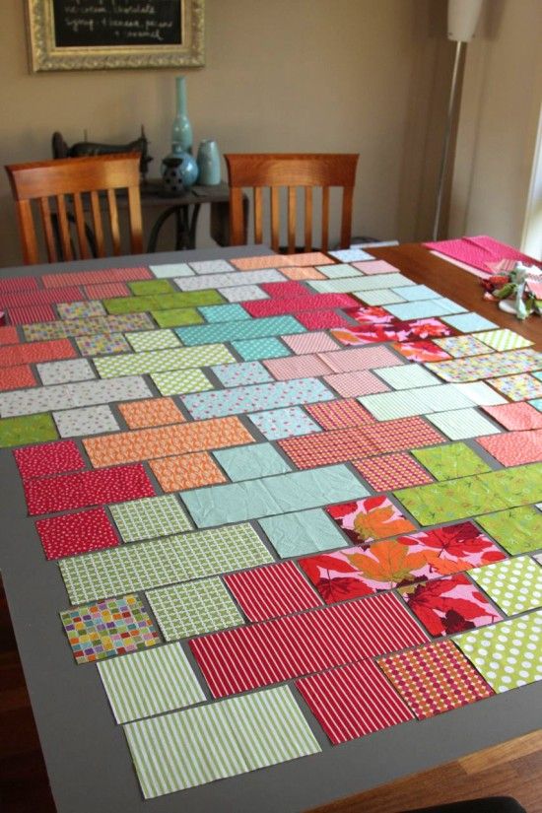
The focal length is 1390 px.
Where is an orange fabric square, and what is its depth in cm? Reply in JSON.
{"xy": [166, 440], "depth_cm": 180.3}
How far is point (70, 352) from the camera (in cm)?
205.6
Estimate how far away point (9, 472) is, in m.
1.72
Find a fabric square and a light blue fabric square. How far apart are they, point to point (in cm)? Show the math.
Fabric square: pixel (398, 560), depth ≈ 158.3 cm
Light blue fabric square: pixel (272, 496), depth ≈ 169.1 cm
Gap across the image ≈ 15.8 cm
Depth gap = 169.1 − 158.3 = 10.8 cm
Straight-line distance = √(gap across the image² + depth gap²) = √(15.8² + 10.8²) = 19.1 cm
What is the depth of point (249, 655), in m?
1.45
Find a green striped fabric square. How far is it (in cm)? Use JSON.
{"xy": [219, 741], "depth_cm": 135.9}
